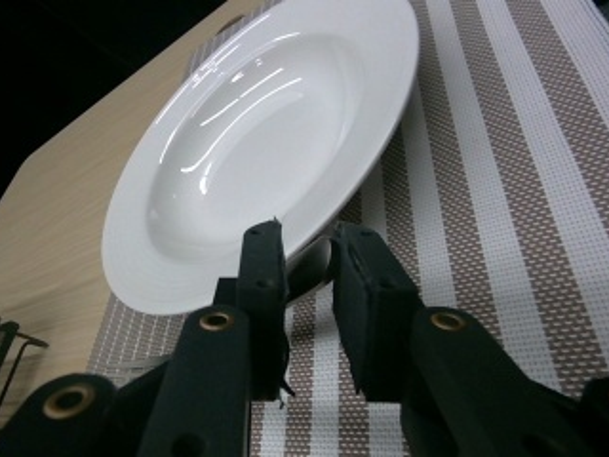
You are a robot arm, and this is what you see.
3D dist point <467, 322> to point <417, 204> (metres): 0.107
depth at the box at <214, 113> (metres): not in the image
